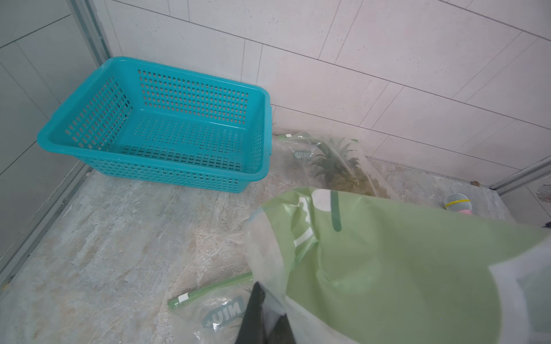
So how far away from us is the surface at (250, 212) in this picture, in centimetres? 38.9 cm
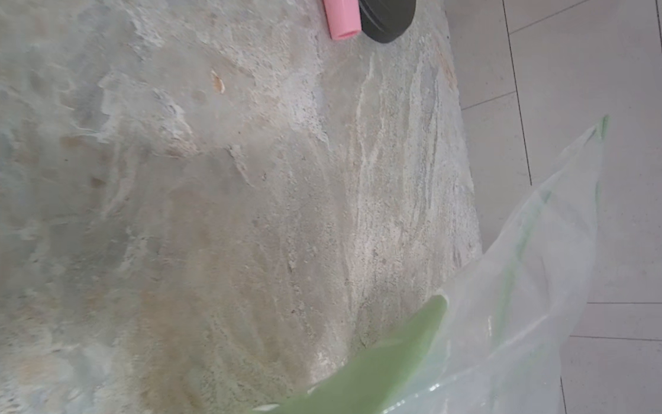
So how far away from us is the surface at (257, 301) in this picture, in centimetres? 21.7 cm
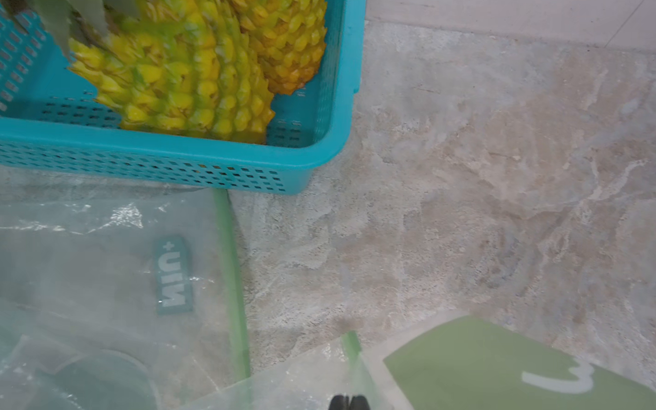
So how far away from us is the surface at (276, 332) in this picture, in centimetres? 24.3 cm
